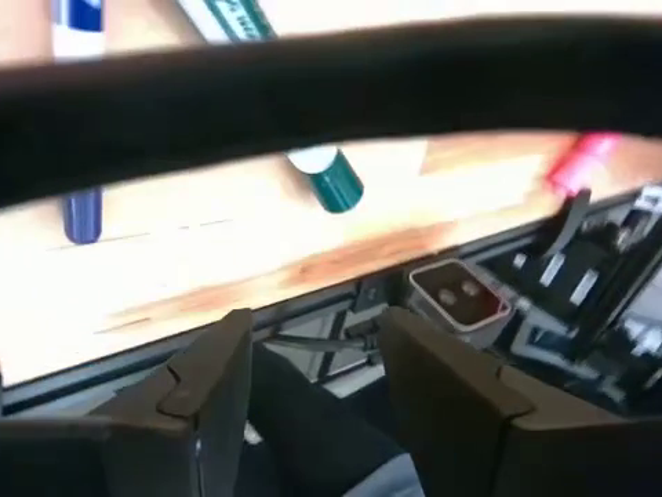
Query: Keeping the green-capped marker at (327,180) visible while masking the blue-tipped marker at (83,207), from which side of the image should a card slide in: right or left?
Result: left
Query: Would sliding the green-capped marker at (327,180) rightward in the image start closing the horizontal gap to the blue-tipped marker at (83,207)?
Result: no
